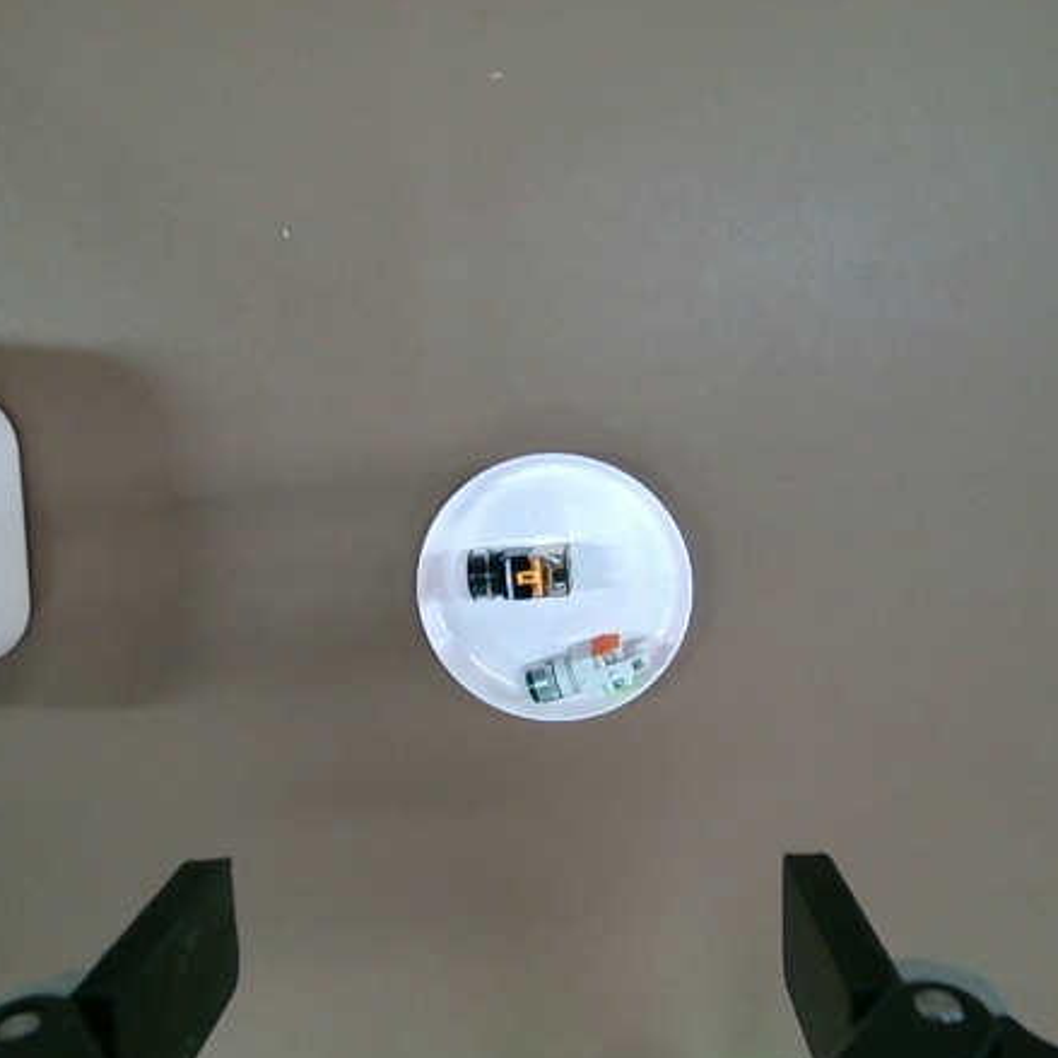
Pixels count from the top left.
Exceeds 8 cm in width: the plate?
Yes.
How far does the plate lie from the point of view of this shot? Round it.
Around 63 cm.
